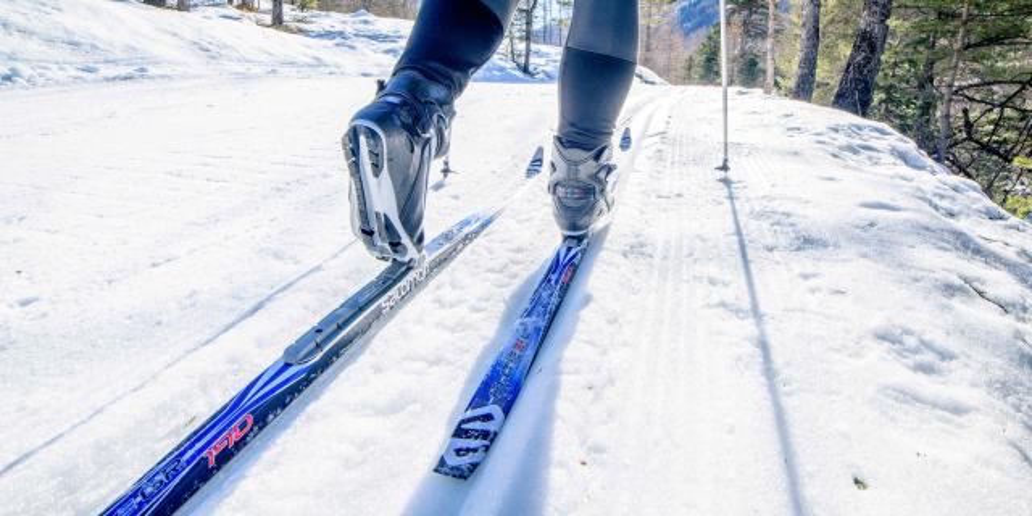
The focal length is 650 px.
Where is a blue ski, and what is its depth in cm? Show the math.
Pixel: (511, 363)
Edge pixels: (450, 476), (628, 128)
Apparent size = √((628 - 450)² + (476 - 128)²) = 391 px
True size ≈ 52.3 cm
Depth = focal length × true size / apparent size = 650 × 52.3 / 391 = 86.9 cm
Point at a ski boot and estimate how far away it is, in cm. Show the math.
Pixel: (395, 163)
Edge pixels: (379, 258), (411, 71)
Apparent size = √((411 - 379)² + (258 - 71)²) = 190 px
True size ≈ 29.1 cm
Depth = focal length × true size / apparent size = 650 × 29.1 / 190 = 99.6 cm
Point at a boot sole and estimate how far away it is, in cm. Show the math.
Pixel: (376, 195)
Edge pixels: (357, 120), (394, 260)
Apparent size = √((394 - 357)² + (260 - 120)²) = 145 px
True size ≈ 21.5 cm
Depth = focal length × true size / apparent size = 650 × 21.5 / 145 = 96.4 cm
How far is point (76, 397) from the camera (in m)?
0.840
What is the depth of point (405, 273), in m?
1.104
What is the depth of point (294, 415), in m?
0.823
